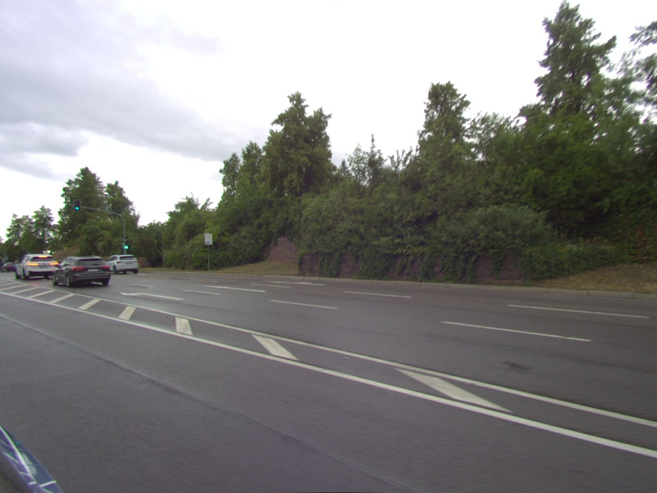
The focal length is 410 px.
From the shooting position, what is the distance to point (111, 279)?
20.5m

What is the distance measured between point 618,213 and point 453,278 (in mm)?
6217

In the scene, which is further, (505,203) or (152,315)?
(505,203)

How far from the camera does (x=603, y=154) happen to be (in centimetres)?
1465

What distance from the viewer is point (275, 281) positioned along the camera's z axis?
76.4 ft

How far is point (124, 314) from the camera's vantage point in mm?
10925

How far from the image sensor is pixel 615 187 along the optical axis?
14.8 metres

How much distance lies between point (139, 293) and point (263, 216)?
656 inches

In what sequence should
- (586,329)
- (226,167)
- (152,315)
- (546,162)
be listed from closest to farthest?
(586,329)
(152,315)
(546,162)
(226,167)

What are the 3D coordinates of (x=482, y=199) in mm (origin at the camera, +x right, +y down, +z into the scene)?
(6274, -1856, 16507)

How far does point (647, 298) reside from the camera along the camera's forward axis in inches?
441

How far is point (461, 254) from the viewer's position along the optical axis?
15855mm

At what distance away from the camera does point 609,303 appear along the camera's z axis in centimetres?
1132

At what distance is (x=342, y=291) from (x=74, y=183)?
8153 centimetres

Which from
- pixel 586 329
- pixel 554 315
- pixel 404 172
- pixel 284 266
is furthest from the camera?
pixel 284 266

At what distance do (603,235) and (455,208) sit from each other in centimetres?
539

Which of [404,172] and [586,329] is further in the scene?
[404,172]

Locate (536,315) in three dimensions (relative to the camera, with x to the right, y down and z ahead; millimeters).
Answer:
(4872, 1568, 9458)

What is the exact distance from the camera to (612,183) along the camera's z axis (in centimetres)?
1490

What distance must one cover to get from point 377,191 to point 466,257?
8.21 m

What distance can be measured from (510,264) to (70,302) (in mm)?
15284

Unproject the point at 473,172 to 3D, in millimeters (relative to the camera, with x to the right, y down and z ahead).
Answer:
(6127, -3041, 17154)
